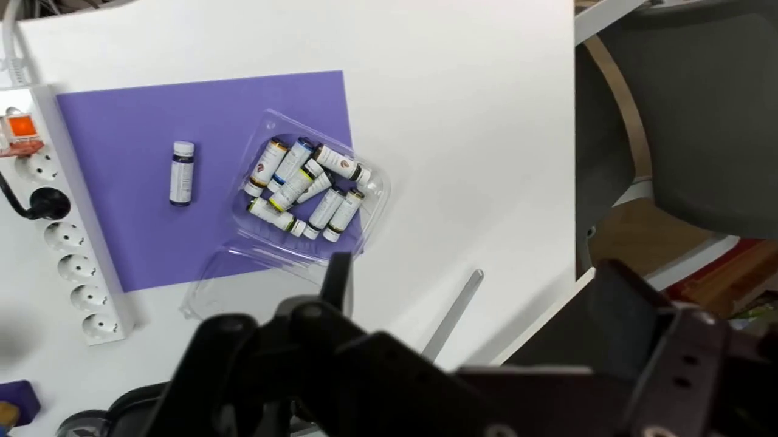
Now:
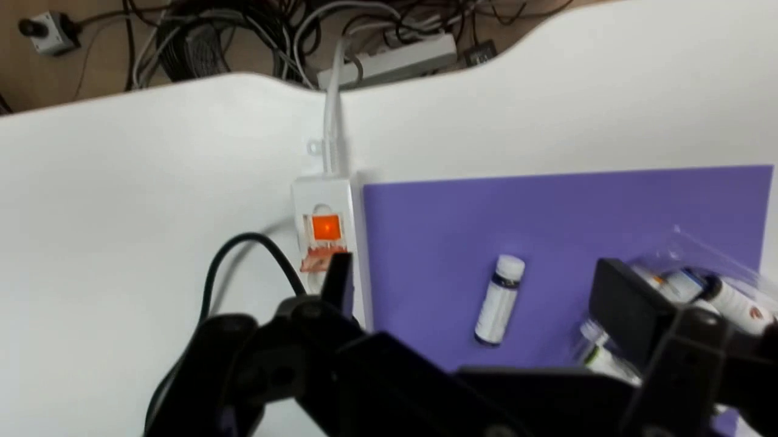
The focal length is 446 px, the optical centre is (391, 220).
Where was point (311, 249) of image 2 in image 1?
[12, 143]
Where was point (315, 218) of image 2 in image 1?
[10, 119]
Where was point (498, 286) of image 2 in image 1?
[176, 162]
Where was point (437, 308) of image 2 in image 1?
[140, 186]
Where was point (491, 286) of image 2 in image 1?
[172, 163]
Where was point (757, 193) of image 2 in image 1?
[337, 88]
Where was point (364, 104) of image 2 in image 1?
[40, 31]
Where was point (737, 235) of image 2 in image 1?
[331, 116]
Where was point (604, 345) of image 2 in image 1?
[260, 195]
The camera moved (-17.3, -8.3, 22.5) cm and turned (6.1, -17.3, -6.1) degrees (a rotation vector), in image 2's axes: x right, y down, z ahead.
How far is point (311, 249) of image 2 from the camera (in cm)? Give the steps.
Same point in image 1: (12, 143)
Lens distortion: small
Corrected for the turn = (12, 143) rotated by (-6.1, 17.3, 6.1) degrees = (210, 174)
Shift in x = 210 − 311 = -101 px
Pixels from centre = 210 − 391 = -181 px
Depth = (focal length × move right − pixels from centre × move ahead) / shift = (446 × (-17.3) − (-181) × 22.5) / (-101) = (-7715.8 − (-4072.5)) / (-101) = -3643.3 / (-101) = 36.1 cm
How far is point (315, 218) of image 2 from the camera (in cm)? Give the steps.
Same point in image 1: (10, 119)
Lens distortion: small
Corrected for the turn = (10, 119) rotated by (-6.1, 17.3, 6.1) degrees = (212, 155)
Shift in x = 212 − 315 = -103 px
Pixels from centre = 212 − 391 = -179 px
Depth = (focal length × move right − pixels from centre × move ahead) / shift = (446 × (-17.3) − (-179) × 22.5) / (-103) = (-7715.8 − (-4027.5)) / (-103) = -3688.3 / (-103) = 35.8 cm
